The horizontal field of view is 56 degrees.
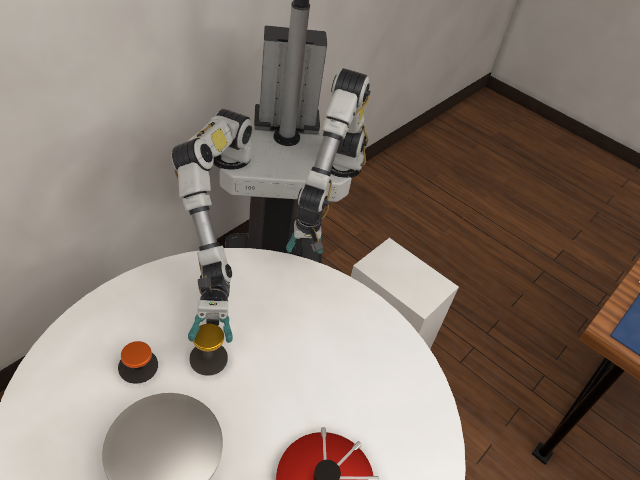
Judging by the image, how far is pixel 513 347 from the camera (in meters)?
2.618

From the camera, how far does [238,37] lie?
6.836ft

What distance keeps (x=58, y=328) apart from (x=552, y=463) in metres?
1.817

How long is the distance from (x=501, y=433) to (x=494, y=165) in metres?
1.721

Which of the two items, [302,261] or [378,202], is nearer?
[302,261]

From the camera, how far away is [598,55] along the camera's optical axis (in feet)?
11.673

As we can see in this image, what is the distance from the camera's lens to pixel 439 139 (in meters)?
3.639

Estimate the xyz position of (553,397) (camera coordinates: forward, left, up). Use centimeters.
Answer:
(246.6, -96.0, -64.8)

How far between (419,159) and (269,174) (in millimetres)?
1791

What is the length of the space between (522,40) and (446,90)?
63.3 centimetres

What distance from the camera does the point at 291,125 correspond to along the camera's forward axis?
1.937 metres

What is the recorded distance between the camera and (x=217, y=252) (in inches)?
60.15

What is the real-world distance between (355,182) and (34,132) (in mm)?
1859

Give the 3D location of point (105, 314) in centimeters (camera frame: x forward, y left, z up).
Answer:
(158.1, 56.5, -19.6)

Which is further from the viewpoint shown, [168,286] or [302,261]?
[302,261]

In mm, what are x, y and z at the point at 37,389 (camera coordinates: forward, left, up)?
(1413, 665, -352)

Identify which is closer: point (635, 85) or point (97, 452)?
point (97, 452)

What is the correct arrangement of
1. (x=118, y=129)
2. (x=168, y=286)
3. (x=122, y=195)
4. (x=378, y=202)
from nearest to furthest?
(x=168, y=286) < (x=118, y=129) < (x=122, y=195) < (x=378, y=202)

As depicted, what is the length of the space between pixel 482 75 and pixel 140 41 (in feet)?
9.212

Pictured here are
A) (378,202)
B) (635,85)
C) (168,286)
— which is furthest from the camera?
(635,85)

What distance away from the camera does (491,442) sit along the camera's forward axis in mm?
2291

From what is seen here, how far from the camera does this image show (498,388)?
8.081 ft

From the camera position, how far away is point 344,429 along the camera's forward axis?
144.0cm
